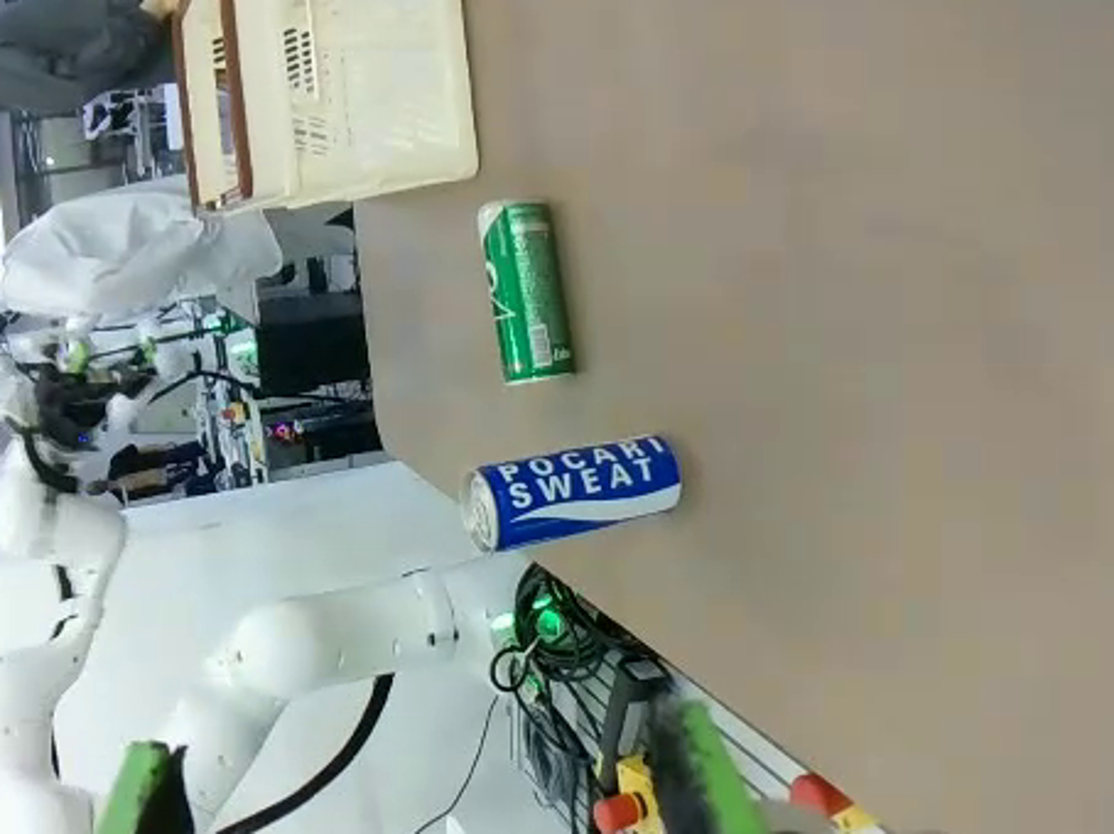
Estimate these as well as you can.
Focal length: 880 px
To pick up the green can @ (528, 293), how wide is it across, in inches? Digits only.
2
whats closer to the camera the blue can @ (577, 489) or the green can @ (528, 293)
blue can
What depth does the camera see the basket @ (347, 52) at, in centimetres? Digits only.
65
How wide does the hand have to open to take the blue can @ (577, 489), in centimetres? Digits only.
5
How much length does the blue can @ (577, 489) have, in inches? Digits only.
5
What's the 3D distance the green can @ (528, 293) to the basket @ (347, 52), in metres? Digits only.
0.25
